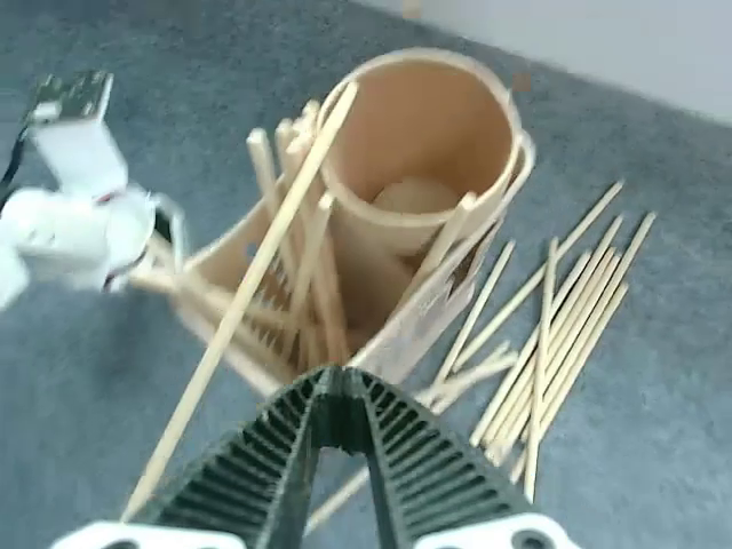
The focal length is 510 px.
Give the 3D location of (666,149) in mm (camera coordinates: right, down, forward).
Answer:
(227, -100, 410)

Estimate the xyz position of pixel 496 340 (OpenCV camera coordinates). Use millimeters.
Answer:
(79, 44, 347)

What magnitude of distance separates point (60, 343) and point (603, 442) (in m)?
0.356

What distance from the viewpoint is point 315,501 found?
12.10 inches

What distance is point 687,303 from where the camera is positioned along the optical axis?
355 mm

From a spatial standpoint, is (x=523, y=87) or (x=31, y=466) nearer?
(x=31, y=466)

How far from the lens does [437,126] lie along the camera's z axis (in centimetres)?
23.6

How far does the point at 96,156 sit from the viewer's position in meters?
0.265

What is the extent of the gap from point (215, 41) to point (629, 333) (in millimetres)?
422

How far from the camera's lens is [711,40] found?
37.2 centimetres

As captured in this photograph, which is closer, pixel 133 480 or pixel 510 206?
pixel 133 480

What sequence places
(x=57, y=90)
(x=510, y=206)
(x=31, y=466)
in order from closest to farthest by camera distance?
(x=57, y=90), (x=31, y=466), (x=510, y=206)

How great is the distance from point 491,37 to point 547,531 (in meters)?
0.462

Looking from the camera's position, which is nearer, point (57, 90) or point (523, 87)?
point (57, 90)

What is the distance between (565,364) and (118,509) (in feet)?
0.950

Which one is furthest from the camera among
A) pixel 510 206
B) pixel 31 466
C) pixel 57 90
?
pixel 510 206

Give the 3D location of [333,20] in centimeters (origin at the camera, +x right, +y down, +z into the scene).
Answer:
(-4.2, -23.7, 48.0)

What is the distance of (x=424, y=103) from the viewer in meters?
0.226

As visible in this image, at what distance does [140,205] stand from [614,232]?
12.51 inches

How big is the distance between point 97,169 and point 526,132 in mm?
312

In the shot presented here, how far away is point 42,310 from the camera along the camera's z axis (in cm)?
35.5

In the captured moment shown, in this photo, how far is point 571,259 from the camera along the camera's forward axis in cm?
37.2

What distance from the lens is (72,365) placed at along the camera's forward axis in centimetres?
34.0
